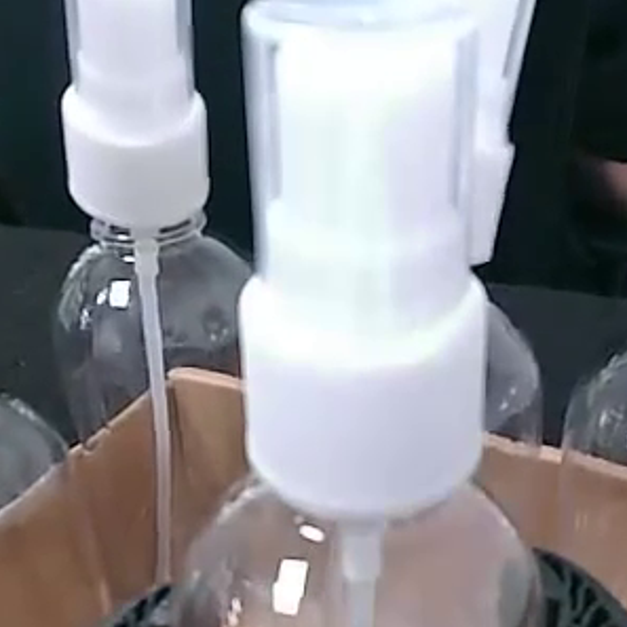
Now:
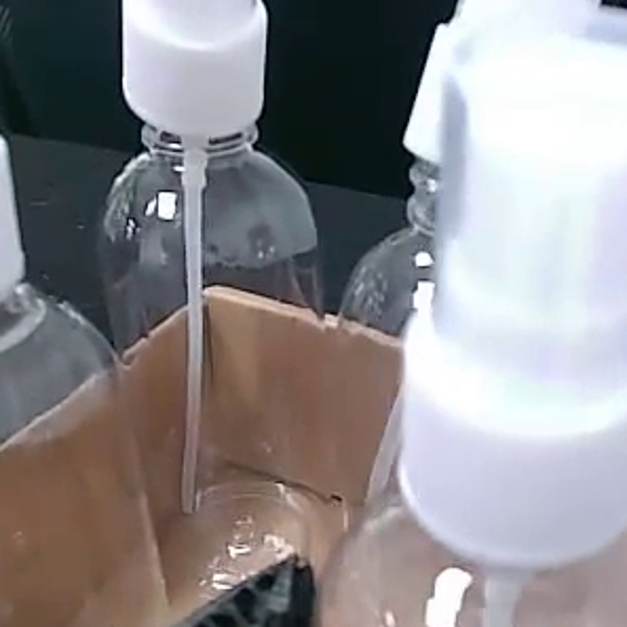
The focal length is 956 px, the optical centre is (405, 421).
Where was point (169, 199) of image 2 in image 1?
[123, 288]
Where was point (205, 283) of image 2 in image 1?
[169, 367]
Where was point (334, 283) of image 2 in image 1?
hidden
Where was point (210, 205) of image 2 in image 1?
[163, 292]
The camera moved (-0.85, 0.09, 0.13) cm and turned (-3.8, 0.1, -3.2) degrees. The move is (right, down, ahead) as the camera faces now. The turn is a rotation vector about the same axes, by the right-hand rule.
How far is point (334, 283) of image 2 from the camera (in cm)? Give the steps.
Match in image 1: hidden, so can't triangulate
Depth ~ 30.9 cm
